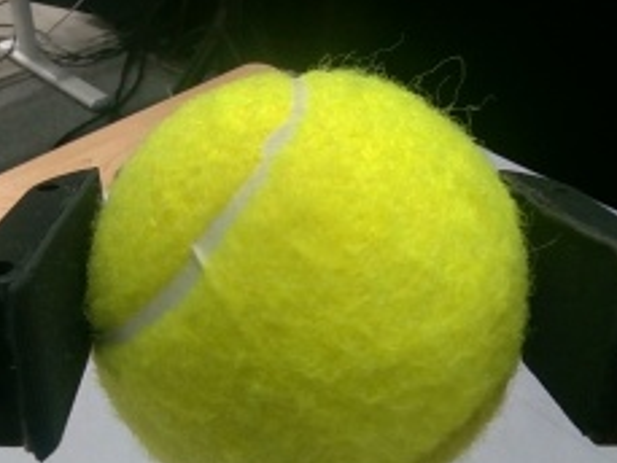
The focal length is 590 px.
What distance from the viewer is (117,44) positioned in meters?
2.115

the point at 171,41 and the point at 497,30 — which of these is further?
the point at 171,41

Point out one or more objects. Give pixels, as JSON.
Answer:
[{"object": "tennis ball", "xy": [308, 289]}]

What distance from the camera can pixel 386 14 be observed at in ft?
4.443

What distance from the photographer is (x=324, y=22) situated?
1.492 meters

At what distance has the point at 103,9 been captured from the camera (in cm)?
194.5

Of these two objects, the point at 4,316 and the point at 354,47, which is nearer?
the point at 4,316

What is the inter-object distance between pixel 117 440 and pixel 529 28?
108.7 centimetres

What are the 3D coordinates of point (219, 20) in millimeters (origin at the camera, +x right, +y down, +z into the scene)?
(-241, -564, 1576)

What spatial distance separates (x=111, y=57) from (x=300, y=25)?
2.749 feet

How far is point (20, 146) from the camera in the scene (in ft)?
5.215

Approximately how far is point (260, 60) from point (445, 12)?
563mm

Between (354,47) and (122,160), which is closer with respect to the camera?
(122,160)

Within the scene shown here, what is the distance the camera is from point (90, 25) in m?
2.196

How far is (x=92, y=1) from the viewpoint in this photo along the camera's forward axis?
1944mm

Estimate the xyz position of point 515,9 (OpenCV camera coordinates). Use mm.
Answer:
(380, -410, 1137)

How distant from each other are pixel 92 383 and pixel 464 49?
44.17 inches

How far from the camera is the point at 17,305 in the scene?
0.230 feet
